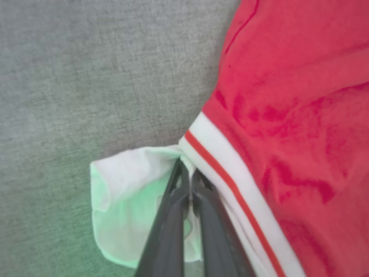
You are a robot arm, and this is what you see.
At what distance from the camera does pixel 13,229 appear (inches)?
3.9 inches
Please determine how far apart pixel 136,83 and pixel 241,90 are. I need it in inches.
2.3 inches
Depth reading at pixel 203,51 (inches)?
4.2 inches
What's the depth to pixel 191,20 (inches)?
4.2 inches
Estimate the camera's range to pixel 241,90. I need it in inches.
4.0 inches
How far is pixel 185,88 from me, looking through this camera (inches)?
4.2 inches
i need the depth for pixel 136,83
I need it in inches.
4.1 inches
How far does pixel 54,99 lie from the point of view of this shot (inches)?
3.9 inches
